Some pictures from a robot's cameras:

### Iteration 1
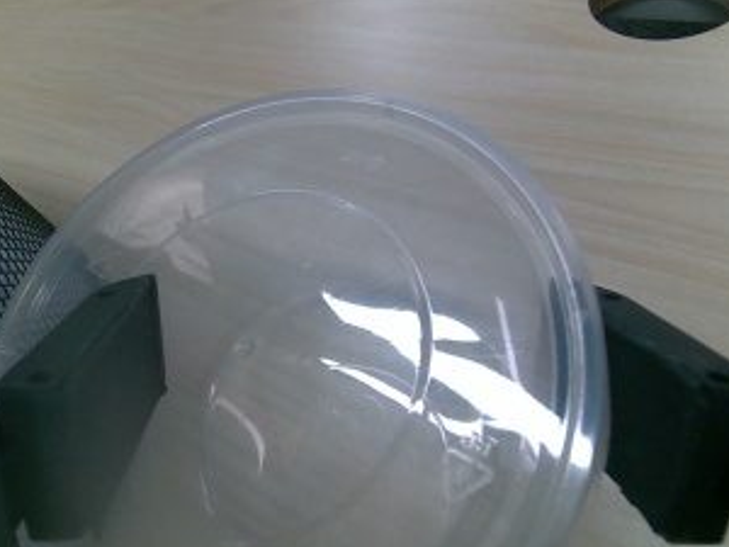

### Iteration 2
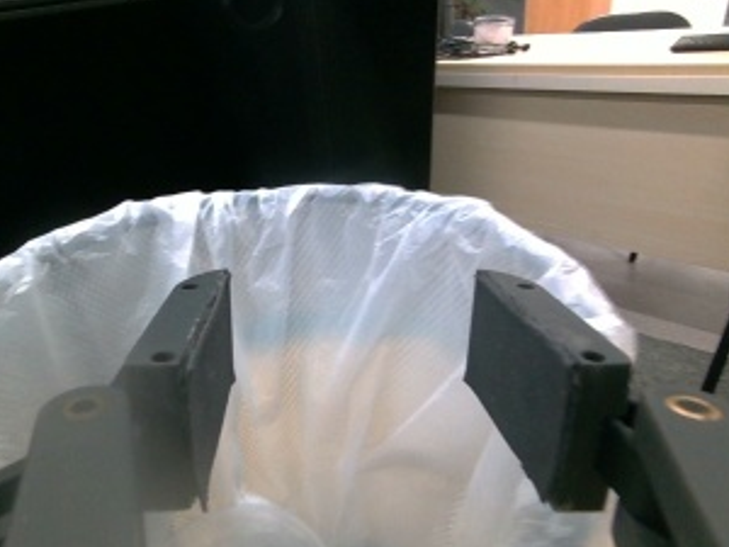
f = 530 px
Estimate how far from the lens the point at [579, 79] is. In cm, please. approximately 151 cm
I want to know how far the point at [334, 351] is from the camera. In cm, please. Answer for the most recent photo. approximately 26 cm
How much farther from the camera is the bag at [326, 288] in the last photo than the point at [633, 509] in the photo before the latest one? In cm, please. 13 cm
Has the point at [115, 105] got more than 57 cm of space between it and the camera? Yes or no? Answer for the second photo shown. yes
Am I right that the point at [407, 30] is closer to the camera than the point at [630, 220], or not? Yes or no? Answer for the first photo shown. no
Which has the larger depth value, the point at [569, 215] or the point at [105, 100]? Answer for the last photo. the point at [569, 215]
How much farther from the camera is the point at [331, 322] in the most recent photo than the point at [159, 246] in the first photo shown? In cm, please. 13 cm
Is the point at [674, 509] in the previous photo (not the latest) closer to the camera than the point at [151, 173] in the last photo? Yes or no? yes
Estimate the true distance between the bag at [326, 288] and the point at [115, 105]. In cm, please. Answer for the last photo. approximately 131 cm
